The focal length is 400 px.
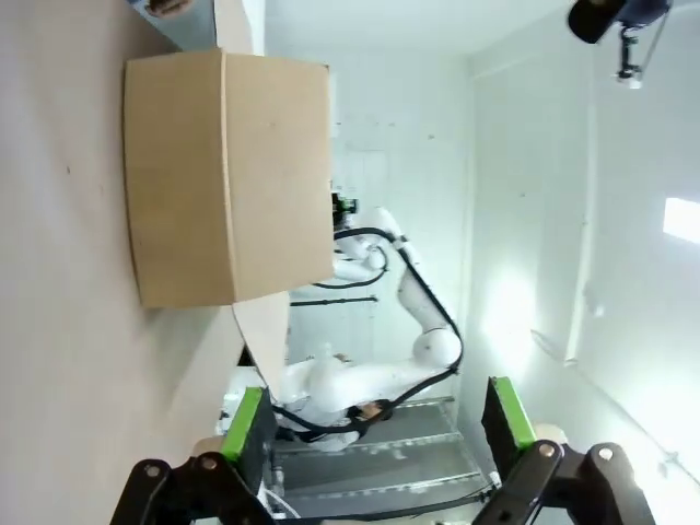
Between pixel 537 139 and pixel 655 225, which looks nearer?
pixel 655 225

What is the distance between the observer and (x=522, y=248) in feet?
8.89

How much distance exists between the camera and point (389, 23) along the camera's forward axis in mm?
2314

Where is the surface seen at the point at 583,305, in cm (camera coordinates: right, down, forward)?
(138.1, 22.0, 206.6)

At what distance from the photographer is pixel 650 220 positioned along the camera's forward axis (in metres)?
1.50

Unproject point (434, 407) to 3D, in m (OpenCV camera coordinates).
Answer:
(0.875, 1.436, 3.878)

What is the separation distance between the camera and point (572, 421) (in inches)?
84.41

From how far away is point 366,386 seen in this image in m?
1.05

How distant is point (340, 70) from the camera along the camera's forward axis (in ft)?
9.95

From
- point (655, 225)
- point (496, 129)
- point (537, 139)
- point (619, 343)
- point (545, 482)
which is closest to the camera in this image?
point (545, 482)

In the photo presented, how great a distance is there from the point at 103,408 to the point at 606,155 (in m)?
2.25

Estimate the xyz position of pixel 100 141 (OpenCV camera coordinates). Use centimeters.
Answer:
(-21.4, -10.8, 28.0)

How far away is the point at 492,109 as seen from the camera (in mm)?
2847

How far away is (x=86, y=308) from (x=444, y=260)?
353.3 cm

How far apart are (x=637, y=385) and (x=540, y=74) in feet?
6.38

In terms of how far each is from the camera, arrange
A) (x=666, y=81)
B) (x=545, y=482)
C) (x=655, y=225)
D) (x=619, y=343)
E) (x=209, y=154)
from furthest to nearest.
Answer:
(x=619, y=343)
(x=655, y=225)
(x=666, y=81)
(x=209, y=154)
(x=545, y=482)

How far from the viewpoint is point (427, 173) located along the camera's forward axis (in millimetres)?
3369

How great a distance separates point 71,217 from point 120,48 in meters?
0.18

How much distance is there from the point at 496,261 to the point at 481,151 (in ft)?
3.09

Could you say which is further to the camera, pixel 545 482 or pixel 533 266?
pixel 533 266

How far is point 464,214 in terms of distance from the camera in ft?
11.49

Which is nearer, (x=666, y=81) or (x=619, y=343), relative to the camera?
(x=666, y=81)
